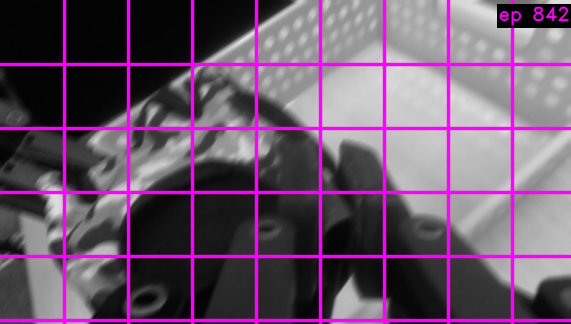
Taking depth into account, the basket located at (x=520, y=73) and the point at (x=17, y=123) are 0.297 meters apart.
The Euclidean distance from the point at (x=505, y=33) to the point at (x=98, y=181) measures 0.343 meters.
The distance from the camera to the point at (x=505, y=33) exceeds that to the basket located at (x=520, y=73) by 0.062 meters.
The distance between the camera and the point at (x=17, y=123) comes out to 0.141 meters.
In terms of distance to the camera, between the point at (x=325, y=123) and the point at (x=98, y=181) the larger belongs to the point at (x=325, y=123).
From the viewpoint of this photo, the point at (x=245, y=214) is 0.095 meters away.
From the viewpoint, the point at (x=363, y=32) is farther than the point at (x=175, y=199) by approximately 0.235 meters.
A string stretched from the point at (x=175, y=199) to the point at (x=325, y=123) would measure 0.226 meters.
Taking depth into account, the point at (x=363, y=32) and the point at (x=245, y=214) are 0.285 meters apart.
